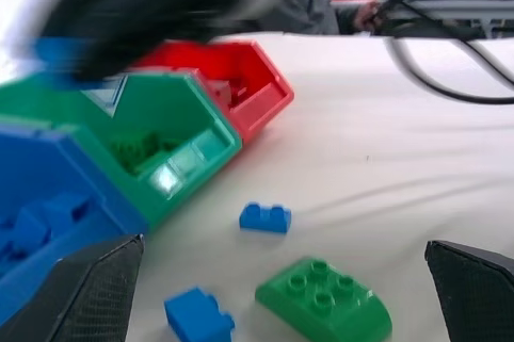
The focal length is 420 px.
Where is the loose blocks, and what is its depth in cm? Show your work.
Pixel: (325, 309)
Edges: (304, 336), (350, 276)
Size in the image = √((350 - 304)² + (336 - 276)²) = 76 px
True size ≈ 3.5 cm
Depth = focal length · true size / size in the image = 420 · 3.5 / 76 = 19.3 cm
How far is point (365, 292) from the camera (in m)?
0.19
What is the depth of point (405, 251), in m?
0.24
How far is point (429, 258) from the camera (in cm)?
10.3
